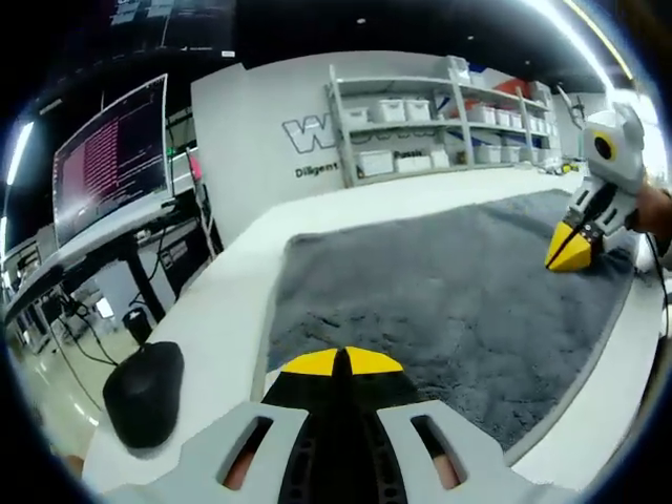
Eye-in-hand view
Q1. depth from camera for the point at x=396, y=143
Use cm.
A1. 267.4cm

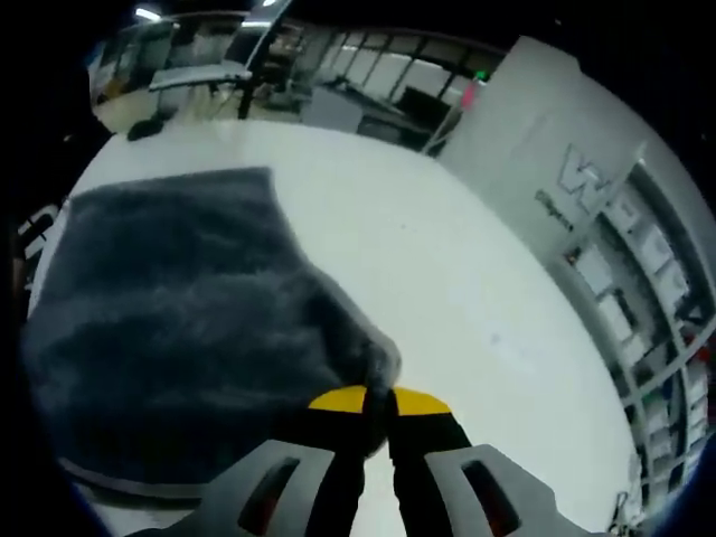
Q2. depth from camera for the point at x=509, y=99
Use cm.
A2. 160.5cm

